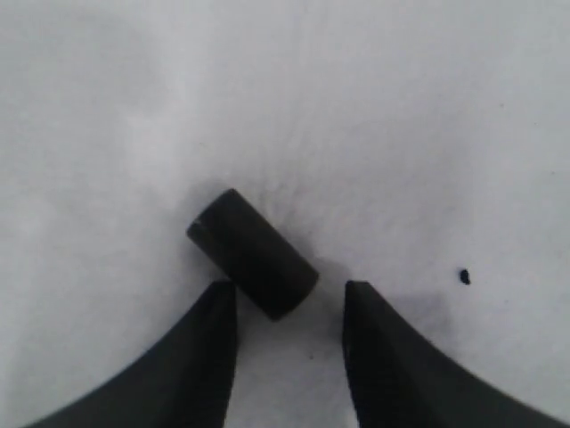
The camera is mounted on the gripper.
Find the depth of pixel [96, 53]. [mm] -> About 119 millimetres.
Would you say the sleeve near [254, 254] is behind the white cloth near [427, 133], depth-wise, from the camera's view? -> No.
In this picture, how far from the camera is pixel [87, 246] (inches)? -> About 4.5 inches.
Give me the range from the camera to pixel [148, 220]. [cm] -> About 11.6 centimetres.
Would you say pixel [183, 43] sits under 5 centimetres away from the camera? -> No.
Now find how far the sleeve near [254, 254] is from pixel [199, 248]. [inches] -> About 0.6 inches.
